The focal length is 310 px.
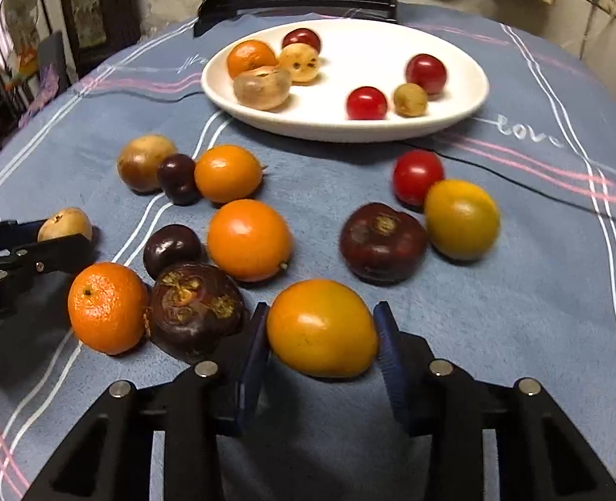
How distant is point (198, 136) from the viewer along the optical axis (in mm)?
209

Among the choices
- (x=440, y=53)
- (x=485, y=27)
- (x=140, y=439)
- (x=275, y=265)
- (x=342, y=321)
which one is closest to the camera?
(x=140, y=439)

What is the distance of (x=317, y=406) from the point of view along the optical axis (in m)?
0.111

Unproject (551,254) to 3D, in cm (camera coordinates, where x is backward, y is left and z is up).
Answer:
(-13.9, -14.4, -0.4)

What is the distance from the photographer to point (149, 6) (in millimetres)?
1032

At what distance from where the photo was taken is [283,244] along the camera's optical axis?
0.435ft

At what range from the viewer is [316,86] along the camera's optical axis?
0.800ft

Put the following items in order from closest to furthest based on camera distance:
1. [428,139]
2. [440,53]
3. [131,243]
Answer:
[131,243]
[428,139]
[440,53]

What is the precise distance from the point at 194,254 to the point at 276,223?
44 mm

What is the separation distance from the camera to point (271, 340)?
103 millimetres

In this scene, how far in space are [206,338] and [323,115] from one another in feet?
0.590

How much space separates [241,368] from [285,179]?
0.422 ft

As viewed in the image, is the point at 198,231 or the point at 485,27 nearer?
the point at 198,231

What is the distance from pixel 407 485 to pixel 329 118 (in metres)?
0.231

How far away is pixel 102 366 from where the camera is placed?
12.2 centimetres

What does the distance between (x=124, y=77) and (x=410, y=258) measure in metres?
0.430

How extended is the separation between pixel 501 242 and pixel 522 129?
0.441ft

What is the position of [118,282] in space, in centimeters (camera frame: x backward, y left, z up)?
(-11.6, 8.4, -1.5)

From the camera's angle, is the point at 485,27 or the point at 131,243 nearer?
the point at 131,243

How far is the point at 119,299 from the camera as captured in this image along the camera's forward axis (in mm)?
113

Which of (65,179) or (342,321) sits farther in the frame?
(65,179)

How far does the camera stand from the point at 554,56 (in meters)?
0.308

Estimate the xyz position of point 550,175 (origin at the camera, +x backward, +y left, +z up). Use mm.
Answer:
(-170, -181, 54)
